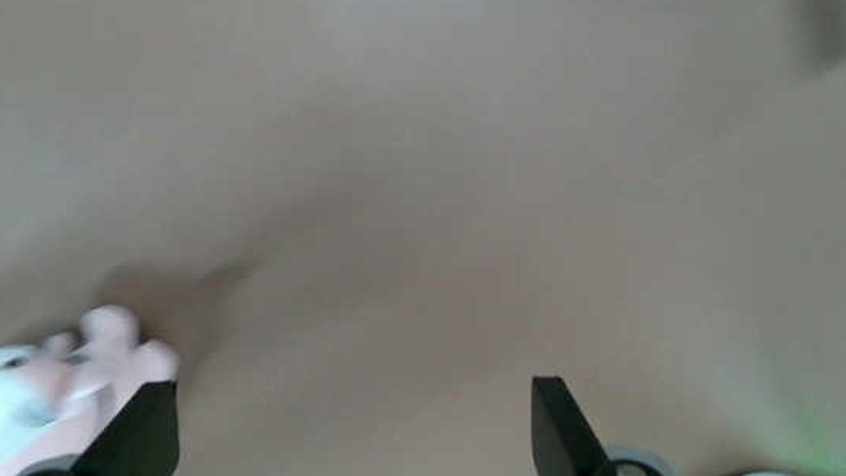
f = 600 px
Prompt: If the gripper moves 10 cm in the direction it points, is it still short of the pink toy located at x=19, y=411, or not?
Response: Yes.

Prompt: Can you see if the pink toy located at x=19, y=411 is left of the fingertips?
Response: Yes.

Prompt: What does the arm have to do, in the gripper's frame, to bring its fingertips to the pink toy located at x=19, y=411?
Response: Left by 24.7 cm, down by 13.7 cm and forward by 23.8 cm.

